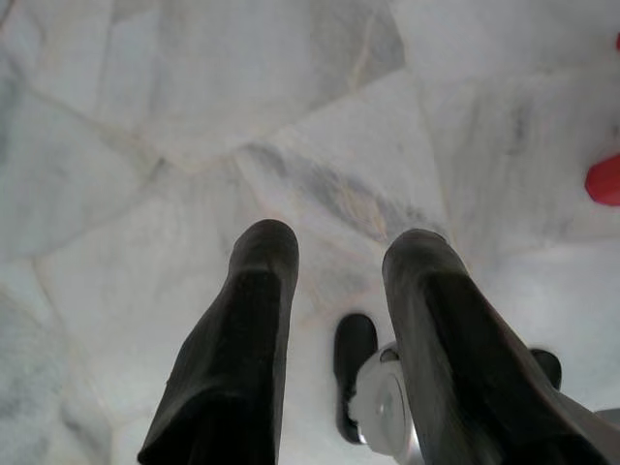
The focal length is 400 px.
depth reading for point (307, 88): 0.701 meters
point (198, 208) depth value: 0.679 meters
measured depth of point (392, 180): 0.680 meters
